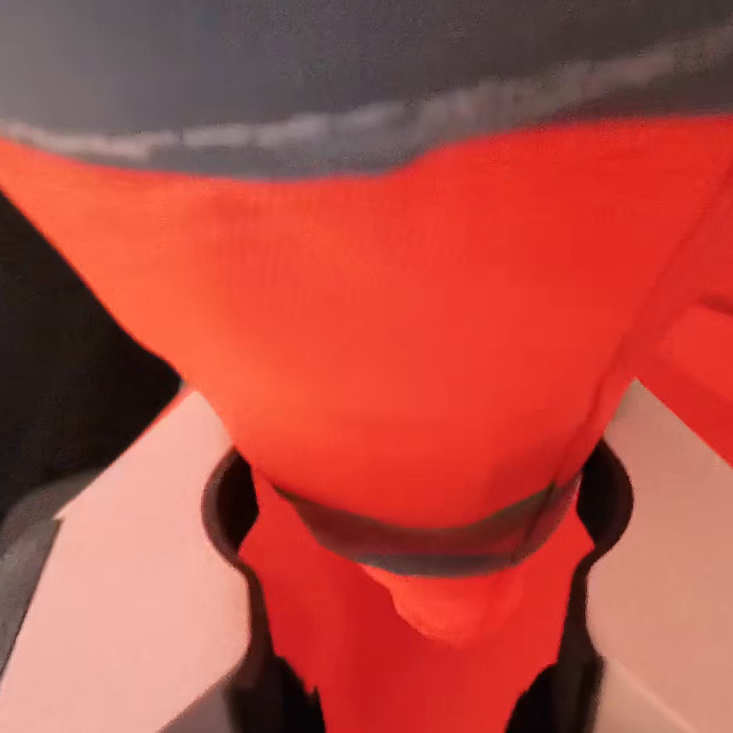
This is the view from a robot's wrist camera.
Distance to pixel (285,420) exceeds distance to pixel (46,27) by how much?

0.037 m

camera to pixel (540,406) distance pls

0.073 m

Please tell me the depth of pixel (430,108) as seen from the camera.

0.044 m

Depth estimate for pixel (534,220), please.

0.051 m

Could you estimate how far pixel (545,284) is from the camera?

0.056 m

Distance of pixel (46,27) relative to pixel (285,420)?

0.046 m

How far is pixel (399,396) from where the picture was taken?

0.070 m

